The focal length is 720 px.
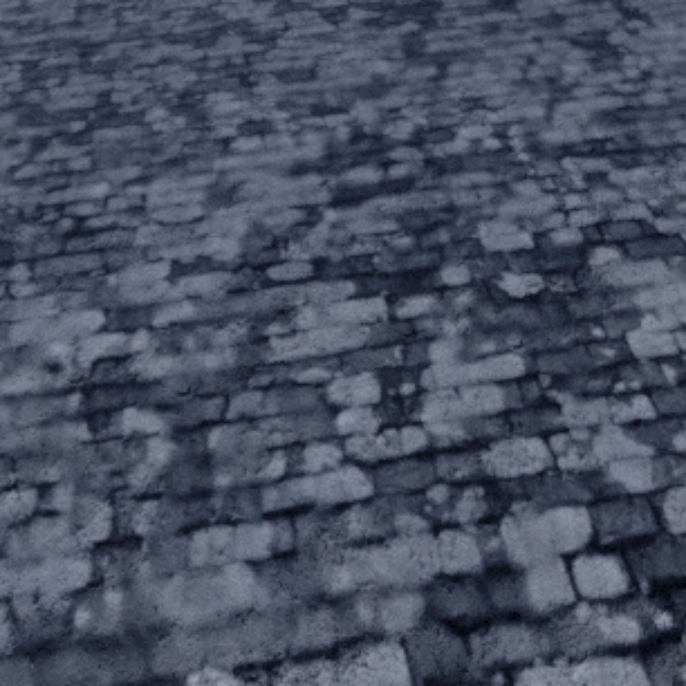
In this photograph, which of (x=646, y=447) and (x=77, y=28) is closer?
(x=646, y=447)

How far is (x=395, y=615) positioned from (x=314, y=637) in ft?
1.25

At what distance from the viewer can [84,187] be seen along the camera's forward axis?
4.85m

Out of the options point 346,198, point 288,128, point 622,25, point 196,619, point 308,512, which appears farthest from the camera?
point 622,25

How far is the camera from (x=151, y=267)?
4456 mm

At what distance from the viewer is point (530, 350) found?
163 inches

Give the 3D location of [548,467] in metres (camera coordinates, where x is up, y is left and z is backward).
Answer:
(-0.63, -1.05, -3.74)

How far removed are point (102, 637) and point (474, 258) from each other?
2.96m

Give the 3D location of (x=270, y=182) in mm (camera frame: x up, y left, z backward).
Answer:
(1106, 505, -4881)

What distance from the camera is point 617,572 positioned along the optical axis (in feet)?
11.3

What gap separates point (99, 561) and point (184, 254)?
1.95 meters

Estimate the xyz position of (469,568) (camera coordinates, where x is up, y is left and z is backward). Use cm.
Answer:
(-106, -60, -345)

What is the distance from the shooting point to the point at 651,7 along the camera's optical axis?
607 centimetres

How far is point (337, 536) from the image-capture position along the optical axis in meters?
3.53

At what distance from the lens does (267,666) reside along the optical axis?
320 centimetres

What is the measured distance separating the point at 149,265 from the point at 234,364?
943 millimetres

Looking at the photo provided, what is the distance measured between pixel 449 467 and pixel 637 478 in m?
0.95

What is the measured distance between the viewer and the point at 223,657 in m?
3.22

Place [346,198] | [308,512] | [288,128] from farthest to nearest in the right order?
[288,128] > [346,198] > [308,512]

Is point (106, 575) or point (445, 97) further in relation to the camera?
point (445, 97)

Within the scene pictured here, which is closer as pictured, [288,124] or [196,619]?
[196,619]

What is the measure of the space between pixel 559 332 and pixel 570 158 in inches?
59.9

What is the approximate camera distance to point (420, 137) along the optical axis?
5141 millimetres
